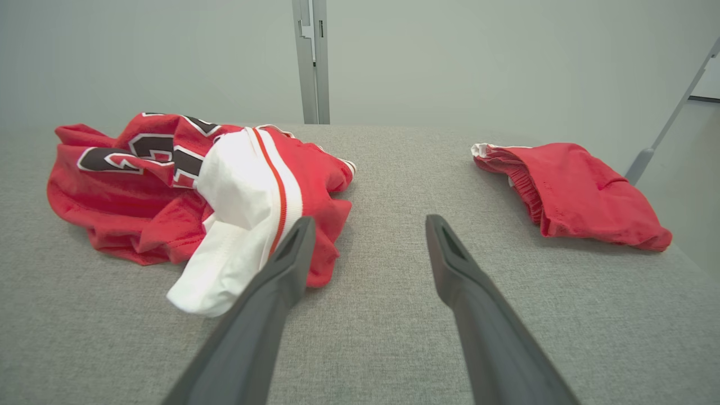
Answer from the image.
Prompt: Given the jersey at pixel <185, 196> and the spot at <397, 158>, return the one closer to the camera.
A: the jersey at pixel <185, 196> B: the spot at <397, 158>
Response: A

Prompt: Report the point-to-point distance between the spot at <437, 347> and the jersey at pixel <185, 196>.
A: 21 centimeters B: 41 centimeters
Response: A

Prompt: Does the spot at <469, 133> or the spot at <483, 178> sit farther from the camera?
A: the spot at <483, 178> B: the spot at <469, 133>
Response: B

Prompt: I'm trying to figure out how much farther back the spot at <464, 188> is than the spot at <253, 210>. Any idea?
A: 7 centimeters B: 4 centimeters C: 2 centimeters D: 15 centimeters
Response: D

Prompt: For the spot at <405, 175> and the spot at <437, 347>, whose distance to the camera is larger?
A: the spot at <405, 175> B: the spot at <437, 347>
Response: A

